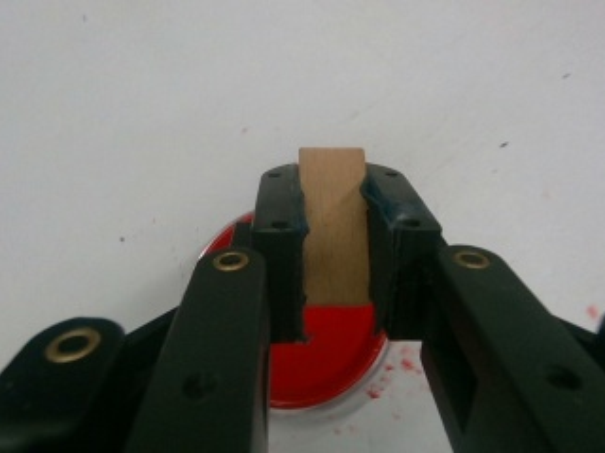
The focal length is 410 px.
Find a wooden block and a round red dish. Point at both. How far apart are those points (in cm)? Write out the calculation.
Wooden block: at (331, 165), depth ~ 10.4 cm
Round red dish: at (318, 367), depth ~ 14.6 cm
Offset across the image ~ 6.6 cm
Depth offset = 14.6 - 10.4 = 4.2 cm
Total distance = sqrt(offset across the image**2 + depth offset**2) = sqrt(6.6**2 + 4.2**2) = 7.8 cm
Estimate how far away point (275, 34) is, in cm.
22.3
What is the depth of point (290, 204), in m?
0.091
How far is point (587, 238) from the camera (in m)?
0.172
